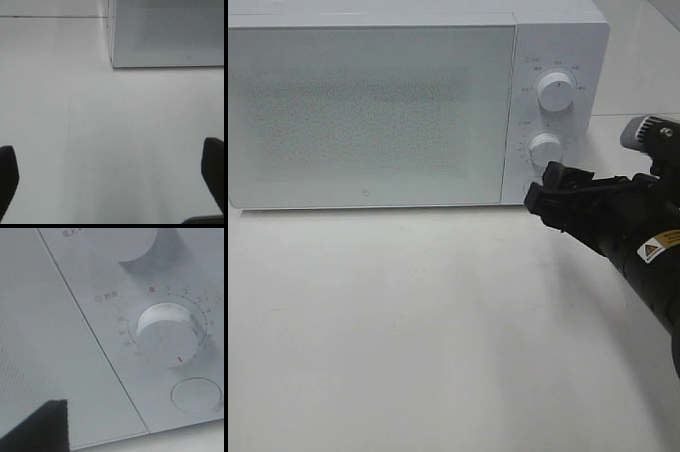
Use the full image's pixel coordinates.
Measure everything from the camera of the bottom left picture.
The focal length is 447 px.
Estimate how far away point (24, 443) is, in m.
0.09
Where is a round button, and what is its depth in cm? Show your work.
Pixel: (197, 394)
Endpoints: (171, 397), (221, 393)
Size in the image = √((221 − 171)² + (397 − 393)²) = 50 px
Physical size ≈ 3.0 cm
Distance from the camera = focal length × physical size ÷ size in the image = 447 × 3.0 ÷ 50 = 26.8 cm
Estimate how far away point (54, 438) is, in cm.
10.6
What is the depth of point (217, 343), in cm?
24.4
